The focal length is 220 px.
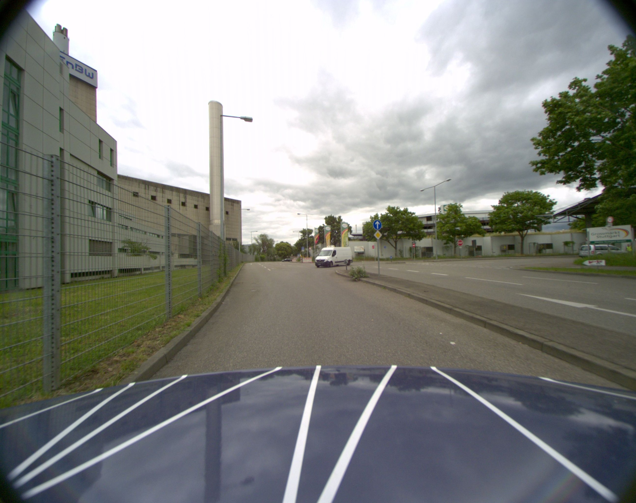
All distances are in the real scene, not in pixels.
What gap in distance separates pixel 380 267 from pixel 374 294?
50.0 ft

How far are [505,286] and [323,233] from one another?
47.8 m

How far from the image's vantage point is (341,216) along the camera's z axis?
2200 inches

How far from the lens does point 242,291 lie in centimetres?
1084

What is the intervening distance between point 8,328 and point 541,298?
1401 cm

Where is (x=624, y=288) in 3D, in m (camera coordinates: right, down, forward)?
(12.02, 1.36, 8.80)

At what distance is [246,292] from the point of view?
10307mm

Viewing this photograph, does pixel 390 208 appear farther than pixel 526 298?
Yes

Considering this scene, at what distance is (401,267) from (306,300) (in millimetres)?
17314

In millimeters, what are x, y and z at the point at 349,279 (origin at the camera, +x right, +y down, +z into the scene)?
(1833, 1519, 13506)

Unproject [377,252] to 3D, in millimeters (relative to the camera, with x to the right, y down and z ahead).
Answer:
(12535, -379, 47935)

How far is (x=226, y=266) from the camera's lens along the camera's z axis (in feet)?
56.1

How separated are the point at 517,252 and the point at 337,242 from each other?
38.4 m

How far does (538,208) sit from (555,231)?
1183cm

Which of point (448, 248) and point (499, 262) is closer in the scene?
point (499, 262)

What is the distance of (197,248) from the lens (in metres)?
7.17

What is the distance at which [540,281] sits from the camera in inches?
437

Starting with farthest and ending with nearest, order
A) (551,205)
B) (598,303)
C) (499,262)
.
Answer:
1. (551,205)
2. (499,262)
3. (598,303)

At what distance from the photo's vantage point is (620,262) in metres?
15.6

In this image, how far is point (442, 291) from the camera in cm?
921

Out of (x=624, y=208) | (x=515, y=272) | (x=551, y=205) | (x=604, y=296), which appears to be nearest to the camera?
(x=604, y=296)

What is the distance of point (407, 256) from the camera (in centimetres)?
4693

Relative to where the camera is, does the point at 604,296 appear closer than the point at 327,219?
Yes
